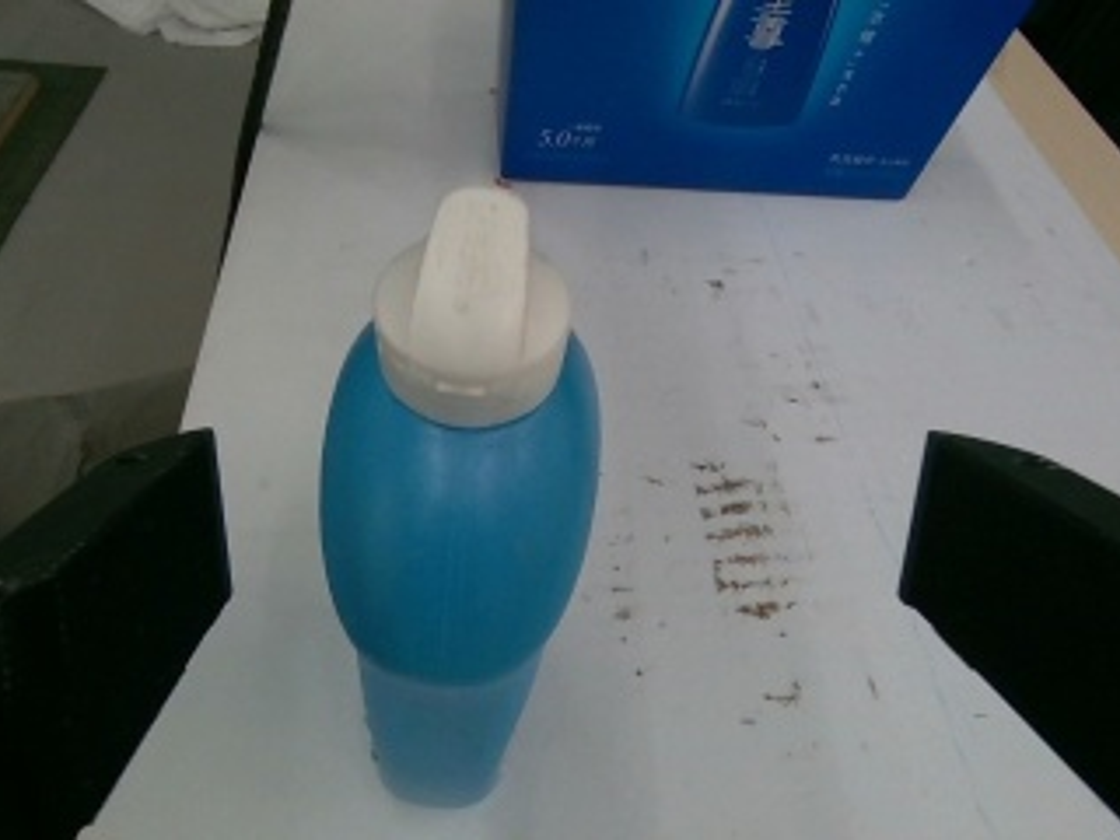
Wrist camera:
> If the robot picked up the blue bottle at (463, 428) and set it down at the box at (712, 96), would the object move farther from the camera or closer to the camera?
farther
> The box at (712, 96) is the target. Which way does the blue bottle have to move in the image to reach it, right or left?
right
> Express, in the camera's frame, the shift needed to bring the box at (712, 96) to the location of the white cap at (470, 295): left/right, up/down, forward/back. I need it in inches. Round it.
left by 5 inches / down by 6 inches / back by 11 inches
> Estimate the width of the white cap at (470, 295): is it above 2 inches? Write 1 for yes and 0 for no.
0
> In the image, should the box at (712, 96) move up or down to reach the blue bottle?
down
